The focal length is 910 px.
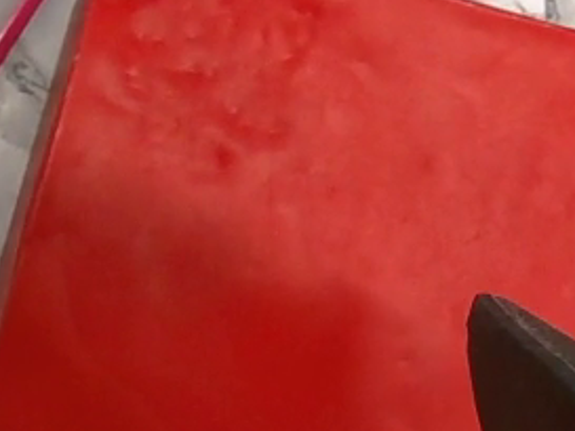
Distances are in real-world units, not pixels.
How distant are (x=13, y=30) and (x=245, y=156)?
7.8cm

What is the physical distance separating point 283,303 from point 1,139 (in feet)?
0.349

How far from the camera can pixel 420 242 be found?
19.4 cm

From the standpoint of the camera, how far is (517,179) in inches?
7.83

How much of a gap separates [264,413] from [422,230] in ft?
0.166

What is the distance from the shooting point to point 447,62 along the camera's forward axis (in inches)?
7.69

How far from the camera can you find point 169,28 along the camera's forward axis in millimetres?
181

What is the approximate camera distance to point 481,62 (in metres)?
0.197

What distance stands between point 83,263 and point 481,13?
99 millimetres

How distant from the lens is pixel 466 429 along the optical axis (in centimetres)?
19.7

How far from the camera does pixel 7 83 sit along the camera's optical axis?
9.78 inches

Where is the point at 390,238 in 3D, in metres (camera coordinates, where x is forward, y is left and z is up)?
(0.193, -0.021, -0.005)

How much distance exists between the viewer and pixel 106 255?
0.181 meters

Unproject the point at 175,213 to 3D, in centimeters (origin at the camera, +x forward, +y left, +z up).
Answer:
(18.3, 2.3, 0.0)

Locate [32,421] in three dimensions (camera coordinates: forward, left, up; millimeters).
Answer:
(181, 51, -41)

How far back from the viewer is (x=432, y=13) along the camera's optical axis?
19.3cm

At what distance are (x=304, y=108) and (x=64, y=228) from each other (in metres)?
0.054

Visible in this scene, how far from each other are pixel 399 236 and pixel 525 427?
7.6 cm
